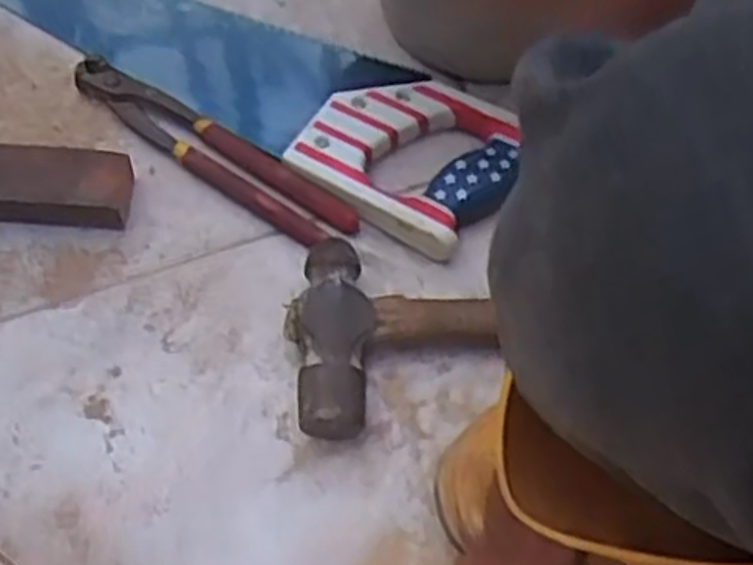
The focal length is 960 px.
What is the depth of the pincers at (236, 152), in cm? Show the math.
Opposite edges: (81, 60), (351, 235)
Physical size ≈ 21.3 cm
Apparent size = √((351 - 81)² + (235 - 60)²) = 322 px
Distance from the camera = focal length × physical size / apparent size = 960 × 21.3 / 322 = 63.5 cm
